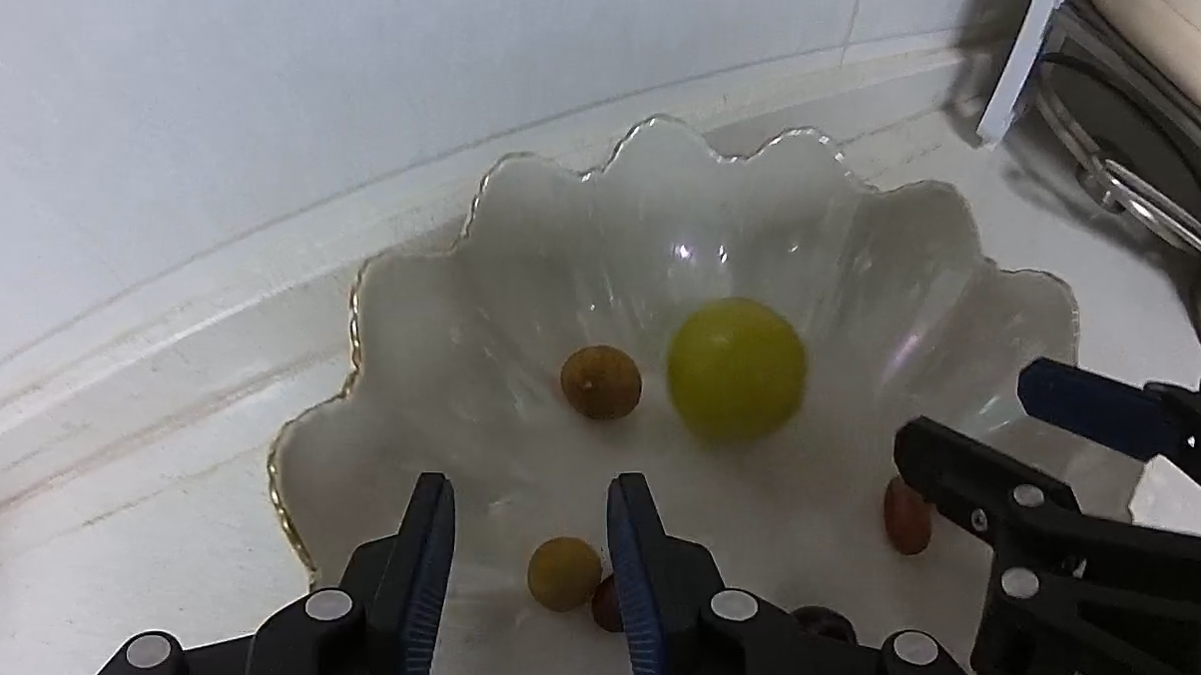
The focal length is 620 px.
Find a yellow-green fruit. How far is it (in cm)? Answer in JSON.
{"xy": [739, 361], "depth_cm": 18.2}
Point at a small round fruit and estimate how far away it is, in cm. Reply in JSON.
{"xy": [562, 573], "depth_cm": 16.9}
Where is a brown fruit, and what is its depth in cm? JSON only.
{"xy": [905, 514], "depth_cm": 17.6}
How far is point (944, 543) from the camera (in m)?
0.177
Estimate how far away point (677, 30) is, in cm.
22.9
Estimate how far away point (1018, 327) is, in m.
0.180
